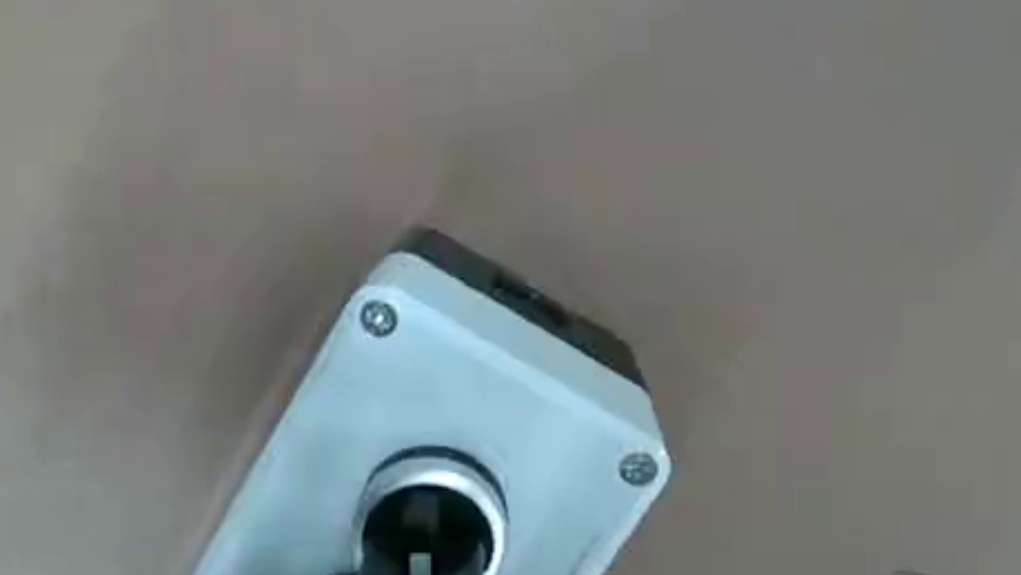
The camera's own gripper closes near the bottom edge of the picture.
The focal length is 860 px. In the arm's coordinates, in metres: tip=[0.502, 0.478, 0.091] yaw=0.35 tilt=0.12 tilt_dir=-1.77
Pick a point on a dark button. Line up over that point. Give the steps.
Dark button: pixel (431, 511)
Spot straight below the gripper: (466, 407)
Gap right in the image ≈ 0.000 m
Gap up in the image ≈ 0.012 m, ignoring height (the point only appears below the landing spot because of the viewpoint)
Image right, in the arm's axes = (cos(yaw), sin(yaw)) = (cos(0.35), sin(0.35)) = (0.939, 0.343)
Image up, in the arm's axes = (-sin(yaw), cos(yaw)) = (-0.343, 0.939)
Move = gap right × image right + gap up × image up = 0.000 × (0.939, 0.343) + 0.012 × (-0.343, 0.939) = (-0.004, 0.011) m
Target = tip + move = (0.502, 0.478) + (-0.004, 0.011) = (0.498, 0.489) m
Length of the move = √((-0.004)² + 0.011²) = 0.012 m
Lined up before the move (within 0.02 m)? 0.012 < 0.02, so yes
